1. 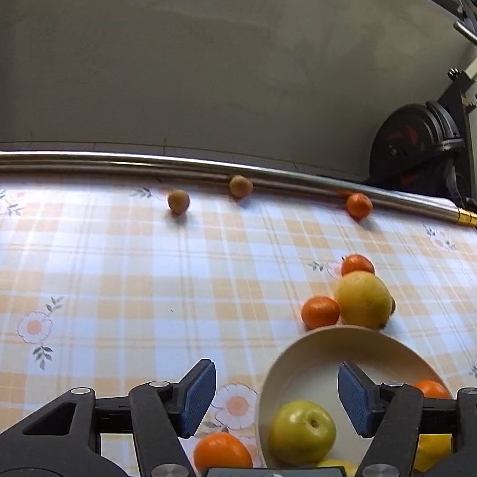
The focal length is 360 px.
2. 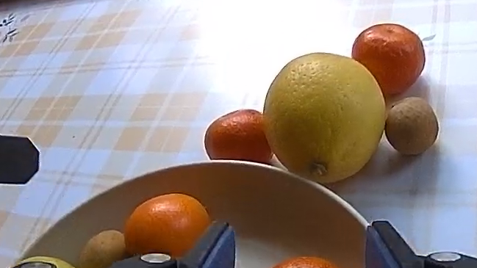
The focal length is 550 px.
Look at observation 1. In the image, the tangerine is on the right.
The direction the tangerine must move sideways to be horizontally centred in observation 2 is left.
